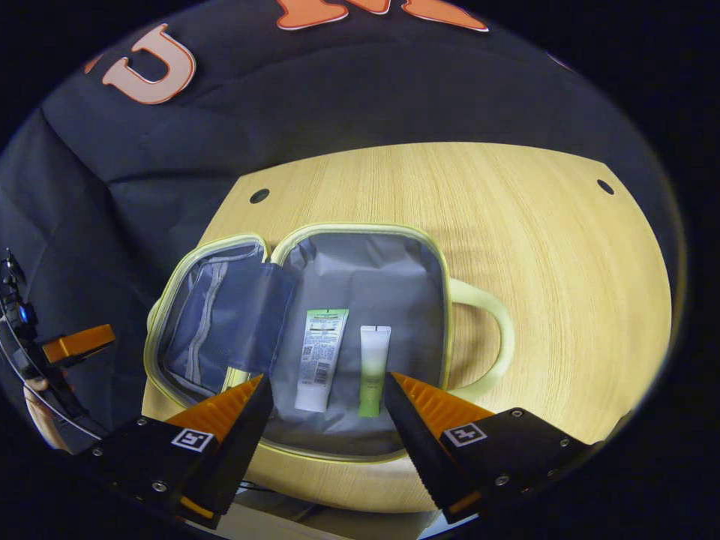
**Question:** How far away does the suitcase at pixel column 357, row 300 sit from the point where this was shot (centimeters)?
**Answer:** around 31.1 cm

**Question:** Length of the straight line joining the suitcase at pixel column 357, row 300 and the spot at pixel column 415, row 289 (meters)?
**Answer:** around 0.076 m

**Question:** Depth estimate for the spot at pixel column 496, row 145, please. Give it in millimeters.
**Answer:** around 449 mm

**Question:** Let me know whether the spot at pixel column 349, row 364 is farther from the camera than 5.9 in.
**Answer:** yes

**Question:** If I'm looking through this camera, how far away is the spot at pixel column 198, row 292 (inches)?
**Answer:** around 13.4 in

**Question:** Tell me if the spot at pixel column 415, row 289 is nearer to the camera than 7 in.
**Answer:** no

